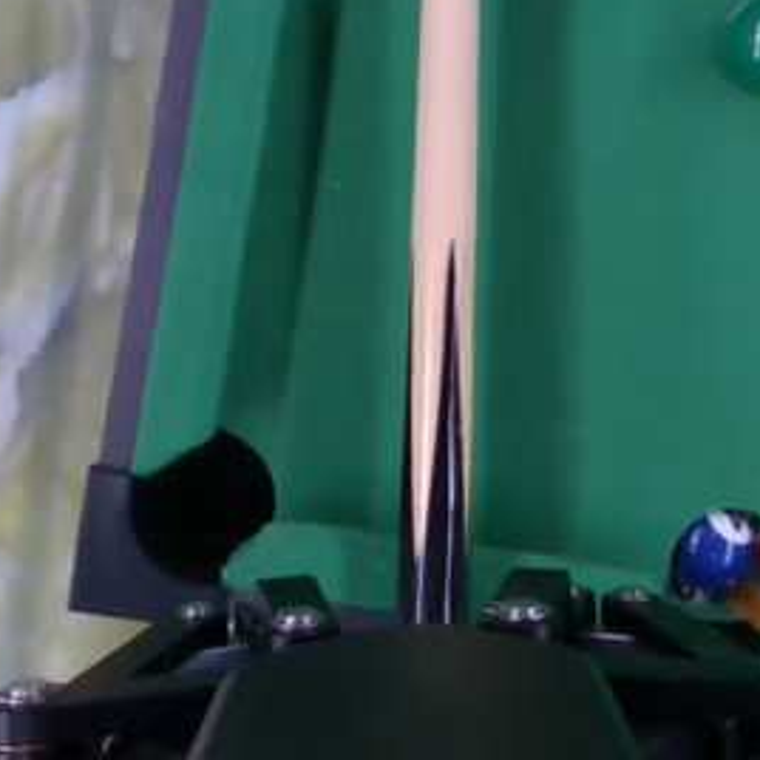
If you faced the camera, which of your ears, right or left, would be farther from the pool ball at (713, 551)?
right
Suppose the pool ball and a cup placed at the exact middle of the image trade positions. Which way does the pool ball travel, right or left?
left
